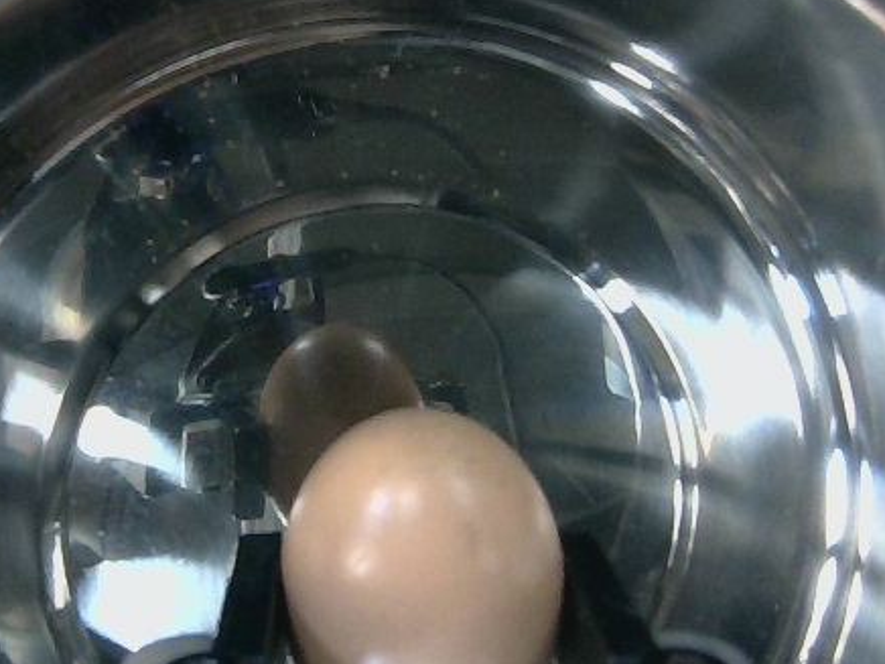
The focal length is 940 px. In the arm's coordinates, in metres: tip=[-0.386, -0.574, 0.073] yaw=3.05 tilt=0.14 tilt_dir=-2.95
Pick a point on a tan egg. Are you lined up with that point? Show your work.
Tan egg: at (423, 565)
Spot straight below the gripper: (415, 590)
Gap right in the image ≈ -0.006 m
Gap up in the image ≈ 0.019 m
Image right, in the arm's axes = (cos(yaw), sin(yaw)) = (cos(3.05), sin(3.05)) = (-0.996, 0.091)
Image up, in the arm's axes = (-sin(yaw), cos(yaw)) = (-0.091, -0.996)
Move = gap right · image right + gap up · image up = -0.006 · (-0.996, 0.091) + 0.019 · (-0.091, -0.996) = (0.004, -0.019) m
New position = tip + move = (-0.386, -0.574) + (0.004, -0.019) = (-0.382, -0.593) m
Distance to move = √(0.004² + (-0.019)²) = 0.019 m
Lined up (within 0.02 m)? 0.019 < 0.02, so yes
